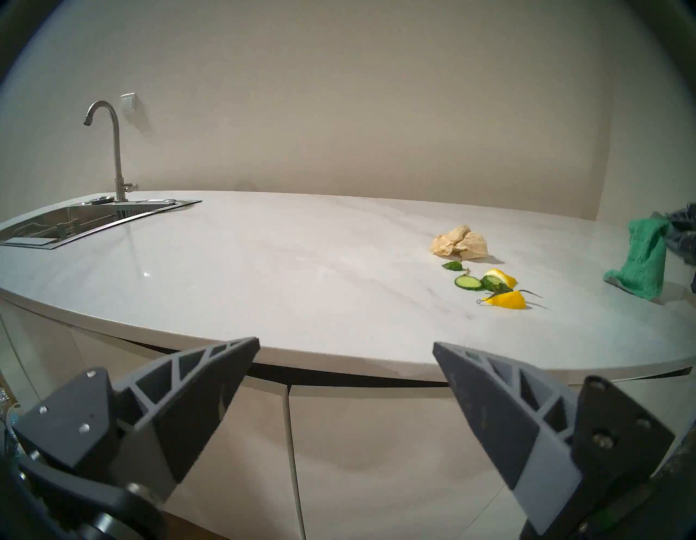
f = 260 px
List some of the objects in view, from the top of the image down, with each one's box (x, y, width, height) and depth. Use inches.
- white wall socket: [120, 93, 16, 24]; 36.3 in
- metal faucet: [84, 100, 53, 102]; 27.5 in
- crumpled beige paper: [430, 225, 59, 35]; 13.1 in
- cucumber slice: [455, 274, 27, 16]; 10.6 in
- cucumber slice: [481, 275, 31, 18]; 10.0 in
- yellow lemon piece: [481, 291, 45, 18]; 8.8 in

